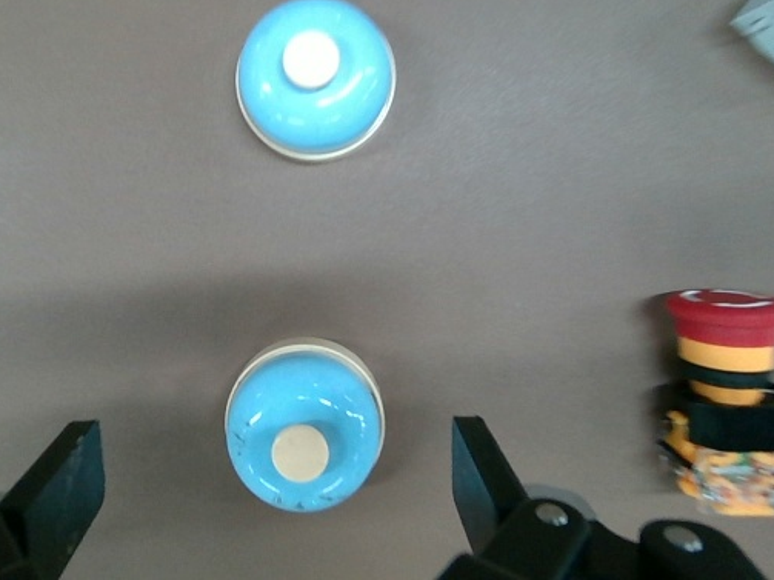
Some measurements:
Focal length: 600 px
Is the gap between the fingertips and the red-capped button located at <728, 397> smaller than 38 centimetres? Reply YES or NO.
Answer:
YES
